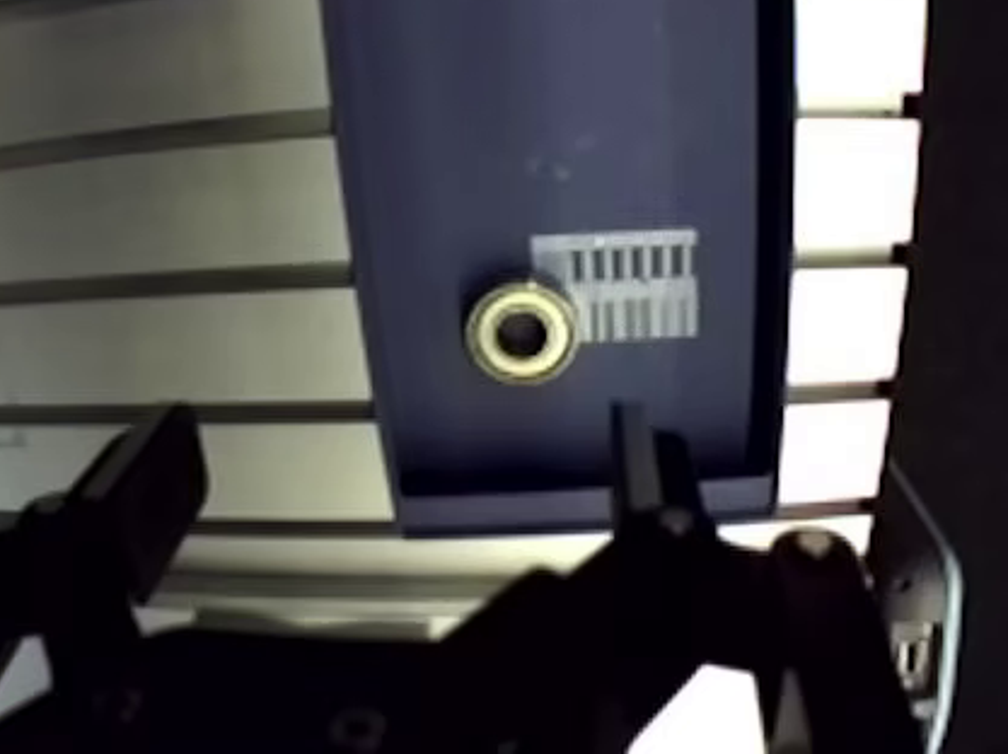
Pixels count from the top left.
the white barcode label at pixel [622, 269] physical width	4.0 cm.
